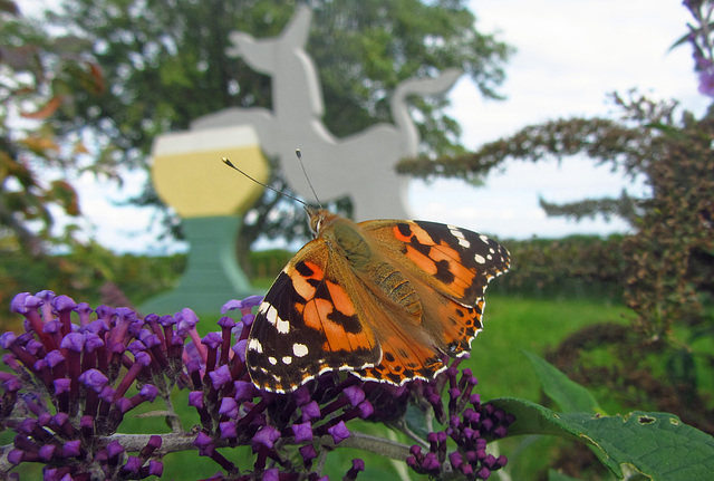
Looking at this photo, what's the depth of the green pedestal seen at <206, 270>, in feet?
Answer: Approx. 12.3 ft.
How far away from the viewer does the white statue seen at <314, 138> sit, in feet?
Answer: Approx. 11.2 ft.
Can you tell me whether the spot at <367, 172> or the spot at <181, 167> is closer to the camera?
Answer: The spot at <367, 172>.
What's the distance from my viewpoint to the spot at <141, 273>, in feet?
Answer: Approx. 13.7 ft.
Could you tell me how far apart the green pedestal seen at <206, 270> and the white statue seen at <314, 138> really are, in feet?
Answer: Approx. 3.5 ft.
